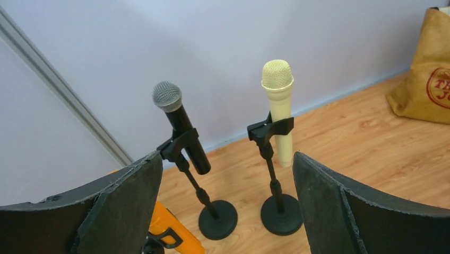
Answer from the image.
**Question:** Are the gripper and the cream microphone aligned to within 4.8 cm?
[A] Yes
[B] No
**Answer:** [B] No

**Question:** Tell me the distance from the viewpoint to the cream microphone.
[A] 33.9 cm
[B] 69.7 cm
**Answer:** [A] 33.9 cm

